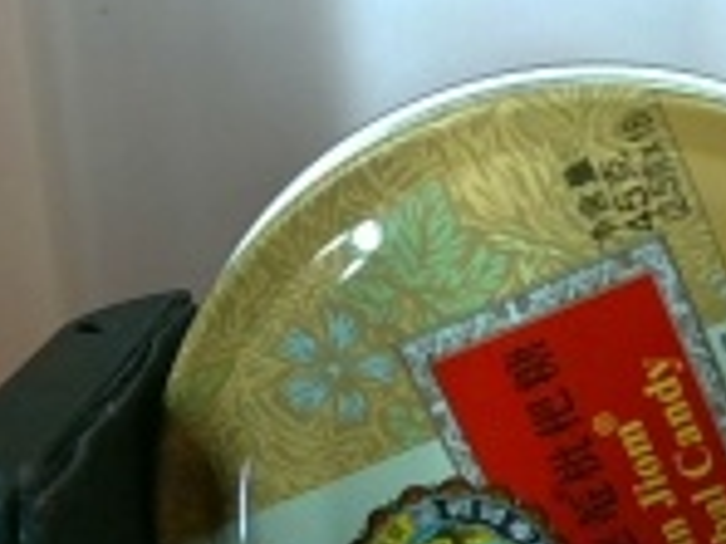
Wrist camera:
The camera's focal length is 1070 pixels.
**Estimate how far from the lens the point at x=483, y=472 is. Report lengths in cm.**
7.1 centimeters

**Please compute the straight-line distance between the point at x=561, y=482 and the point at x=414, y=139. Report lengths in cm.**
2.5 centimeters

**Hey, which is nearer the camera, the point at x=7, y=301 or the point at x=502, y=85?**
The point at x=502, y=85

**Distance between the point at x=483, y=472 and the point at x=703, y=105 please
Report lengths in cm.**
2.8 centimeters

